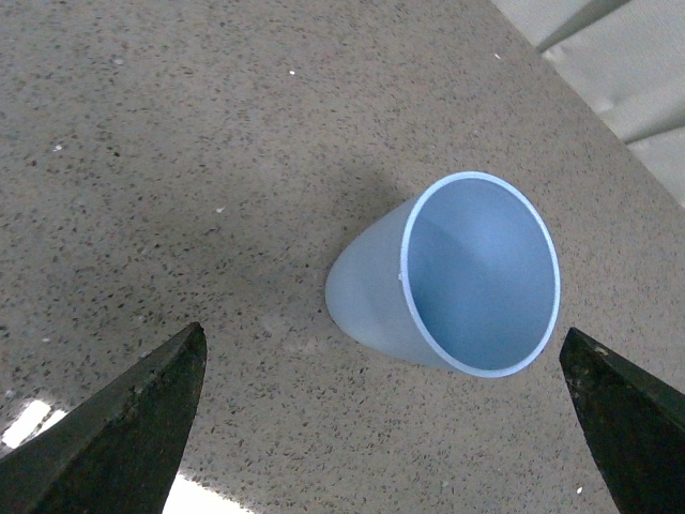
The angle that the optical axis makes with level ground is 62°.
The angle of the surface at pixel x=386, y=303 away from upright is 7°.
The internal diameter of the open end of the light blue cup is 7.3 centimetres.
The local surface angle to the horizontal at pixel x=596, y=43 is 86°.
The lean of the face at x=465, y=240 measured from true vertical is 6°.
